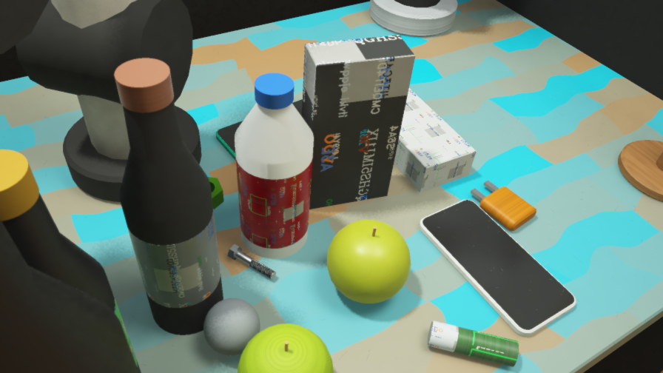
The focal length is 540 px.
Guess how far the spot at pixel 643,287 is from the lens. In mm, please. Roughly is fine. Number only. 516
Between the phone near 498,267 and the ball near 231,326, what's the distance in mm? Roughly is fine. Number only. 254
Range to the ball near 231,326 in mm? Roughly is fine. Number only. 409
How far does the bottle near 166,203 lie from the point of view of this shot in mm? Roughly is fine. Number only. 346
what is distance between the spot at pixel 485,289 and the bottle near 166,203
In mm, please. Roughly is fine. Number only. 295
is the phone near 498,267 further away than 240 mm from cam yep
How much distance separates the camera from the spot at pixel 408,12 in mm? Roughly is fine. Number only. 813
